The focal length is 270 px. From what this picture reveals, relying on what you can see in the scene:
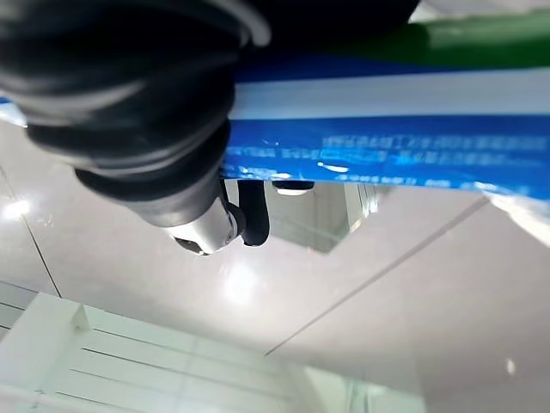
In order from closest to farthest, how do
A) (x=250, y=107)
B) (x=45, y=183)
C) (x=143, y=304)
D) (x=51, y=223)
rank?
1. (x=250, y=107)
2. (x=45, y=183)
3. (x=51, y=223)
4. (x=143, y=304)

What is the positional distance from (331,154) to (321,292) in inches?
34.11

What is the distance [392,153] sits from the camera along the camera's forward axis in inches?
3.05

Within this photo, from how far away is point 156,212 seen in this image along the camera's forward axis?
8.1 centimetres

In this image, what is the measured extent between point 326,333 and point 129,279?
30.09 inches

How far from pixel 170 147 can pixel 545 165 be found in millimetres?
91

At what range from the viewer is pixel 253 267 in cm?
83.8

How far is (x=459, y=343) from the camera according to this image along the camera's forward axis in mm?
1008

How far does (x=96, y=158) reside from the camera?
60 millimetres

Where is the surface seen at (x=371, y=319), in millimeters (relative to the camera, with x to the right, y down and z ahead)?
(397, 362, 973)

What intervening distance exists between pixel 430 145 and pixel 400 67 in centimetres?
2.2

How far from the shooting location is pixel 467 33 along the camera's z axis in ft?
0.207

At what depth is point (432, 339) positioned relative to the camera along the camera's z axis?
1013 mm

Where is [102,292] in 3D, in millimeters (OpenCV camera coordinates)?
(-589, 277, 1028)

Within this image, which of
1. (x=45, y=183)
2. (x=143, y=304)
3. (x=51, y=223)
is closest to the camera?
(x=45, y=183)

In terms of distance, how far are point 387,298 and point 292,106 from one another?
3.085ft

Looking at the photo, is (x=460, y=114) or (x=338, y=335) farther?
(x=338, y=335)

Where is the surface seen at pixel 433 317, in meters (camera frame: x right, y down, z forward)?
(0.582, 0.335, 0.917)

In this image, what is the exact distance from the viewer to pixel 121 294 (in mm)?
1024

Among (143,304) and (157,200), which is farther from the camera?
(143,304)

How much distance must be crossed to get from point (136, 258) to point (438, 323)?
3.378 ft

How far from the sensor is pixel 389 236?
2.278 feet

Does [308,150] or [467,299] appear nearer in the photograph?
[308,150]
